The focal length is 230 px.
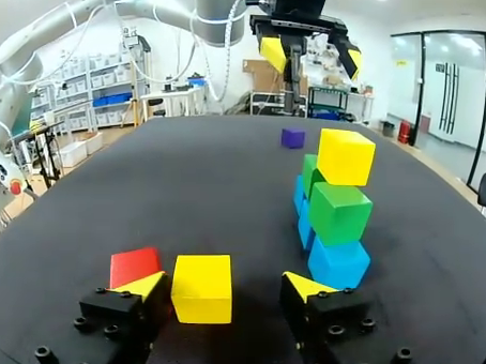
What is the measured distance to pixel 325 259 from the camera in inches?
4.86

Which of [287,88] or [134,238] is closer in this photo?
[134,238]

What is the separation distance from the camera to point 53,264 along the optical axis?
0.130 metres

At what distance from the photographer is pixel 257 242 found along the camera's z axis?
0.568 feet

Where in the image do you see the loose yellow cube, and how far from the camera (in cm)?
(201,288), 9.9 cm

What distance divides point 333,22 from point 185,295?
34.3 centimetres

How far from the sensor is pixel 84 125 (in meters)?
3.832

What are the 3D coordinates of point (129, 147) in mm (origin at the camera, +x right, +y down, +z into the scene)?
(-215, -69, 394)

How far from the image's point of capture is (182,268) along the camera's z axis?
0.111 m

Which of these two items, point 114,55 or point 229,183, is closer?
point 229,183

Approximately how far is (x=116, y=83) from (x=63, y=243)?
15.039 ft

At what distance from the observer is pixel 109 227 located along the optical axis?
181mm

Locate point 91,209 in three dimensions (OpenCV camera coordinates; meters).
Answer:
(-0.165, 0.028, 0.207)

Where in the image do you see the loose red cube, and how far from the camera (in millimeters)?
(135, 265), 108 millimeters

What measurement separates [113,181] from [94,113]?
4731mm

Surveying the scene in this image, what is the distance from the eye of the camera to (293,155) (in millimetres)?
351

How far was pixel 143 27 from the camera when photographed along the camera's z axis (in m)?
3.312

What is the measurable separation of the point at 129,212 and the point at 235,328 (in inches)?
6.10

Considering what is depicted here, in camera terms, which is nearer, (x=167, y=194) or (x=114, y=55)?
(x=167, y=194)
